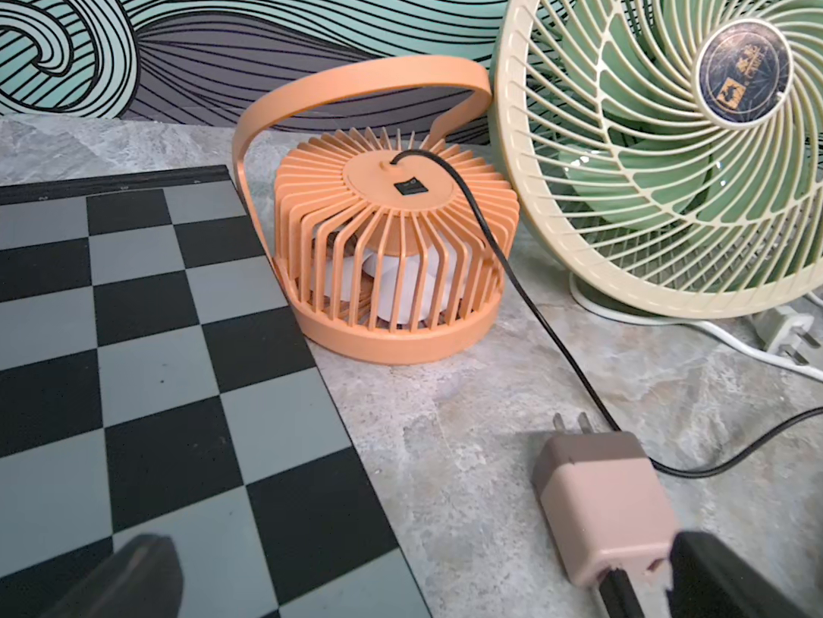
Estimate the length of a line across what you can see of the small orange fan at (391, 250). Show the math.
True span ≈ 12.9 cm
Edge pixels: (348, 66), (417, 362)
Span in the image = √((417 − 348)² + (362 − 66)²) = 304 px
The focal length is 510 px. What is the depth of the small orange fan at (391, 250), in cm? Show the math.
Depth = focal length × true span ÷ span in the image = 510 × 12.9 ÷ 304 = 21.6 cm
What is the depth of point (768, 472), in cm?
23.1
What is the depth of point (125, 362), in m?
0.181
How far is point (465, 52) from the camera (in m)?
0.459
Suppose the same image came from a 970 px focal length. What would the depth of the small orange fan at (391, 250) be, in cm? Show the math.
Depth = focal length × true span ÷ span in the image = 970 × 12.9 ÷ 304 = 41.2 cm
